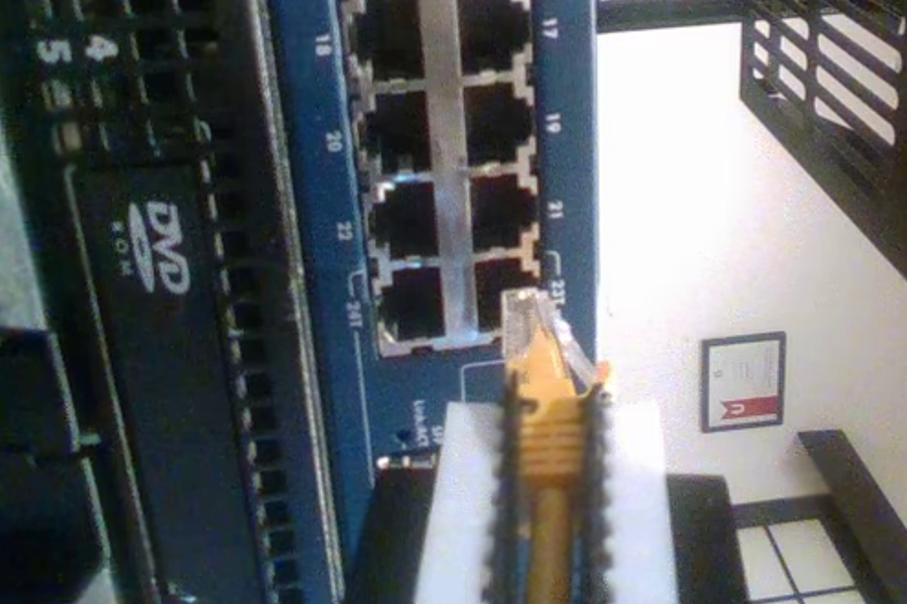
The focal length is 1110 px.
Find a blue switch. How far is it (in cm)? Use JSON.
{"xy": [568, 28], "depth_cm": 15.7}
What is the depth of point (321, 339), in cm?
17.0
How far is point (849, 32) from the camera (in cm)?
47.6
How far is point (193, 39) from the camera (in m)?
0.14
